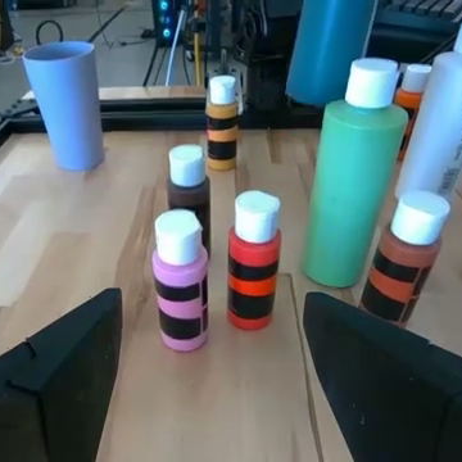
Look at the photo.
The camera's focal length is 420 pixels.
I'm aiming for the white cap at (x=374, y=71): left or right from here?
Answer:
Right
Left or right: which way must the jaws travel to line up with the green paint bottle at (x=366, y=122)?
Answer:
Right
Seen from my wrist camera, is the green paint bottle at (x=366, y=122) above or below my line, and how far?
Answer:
Up: 3.3 cm
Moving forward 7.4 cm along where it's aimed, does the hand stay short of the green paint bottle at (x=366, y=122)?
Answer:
Yes
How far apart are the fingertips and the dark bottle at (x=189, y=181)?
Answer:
20.6 cm
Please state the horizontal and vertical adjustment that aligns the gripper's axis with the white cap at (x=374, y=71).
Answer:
Right: 10.6 cm and up: 6.3 cm
